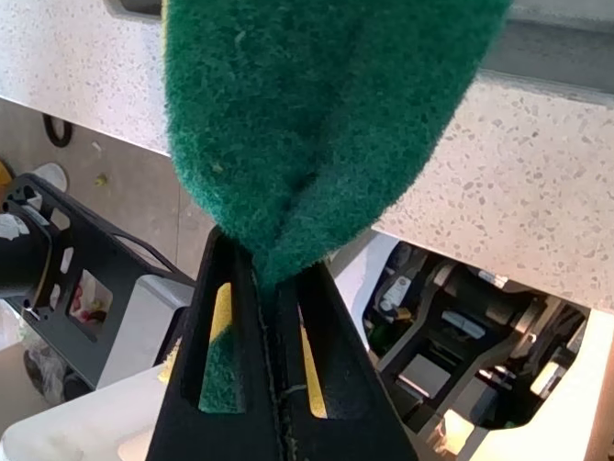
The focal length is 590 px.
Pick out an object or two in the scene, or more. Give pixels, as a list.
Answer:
- sponge (310, 85)

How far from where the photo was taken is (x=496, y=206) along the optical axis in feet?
1.131

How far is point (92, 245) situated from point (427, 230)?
0.345m

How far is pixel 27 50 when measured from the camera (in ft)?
1.753

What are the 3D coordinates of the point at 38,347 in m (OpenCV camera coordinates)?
(-0.897, 0.390, 1.842)

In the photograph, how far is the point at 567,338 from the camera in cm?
108.6

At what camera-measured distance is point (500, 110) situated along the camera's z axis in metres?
0.331

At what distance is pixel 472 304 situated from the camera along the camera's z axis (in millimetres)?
1084

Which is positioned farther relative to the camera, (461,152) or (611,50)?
(611,50)

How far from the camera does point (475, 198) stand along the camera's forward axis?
13.73 inches

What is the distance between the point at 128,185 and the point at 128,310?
1.356 metres

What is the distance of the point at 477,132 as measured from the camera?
13.35 inches

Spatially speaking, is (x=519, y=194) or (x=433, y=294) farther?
(x=433, y=294)

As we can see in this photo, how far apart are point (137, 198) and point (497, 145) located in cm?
159.9

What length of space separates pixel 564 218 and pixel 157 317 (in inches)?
13.15

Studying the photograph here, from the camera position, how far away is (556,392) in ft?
3.304

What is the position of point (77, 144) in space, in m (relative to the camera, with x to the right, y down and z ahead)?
(-0.772, -0.291, 1.906)

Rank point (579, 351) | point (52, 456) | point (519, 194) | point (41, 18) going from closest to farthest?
point (52, 456) → point (519, 194) → point (41, 18) → point (579, 351)
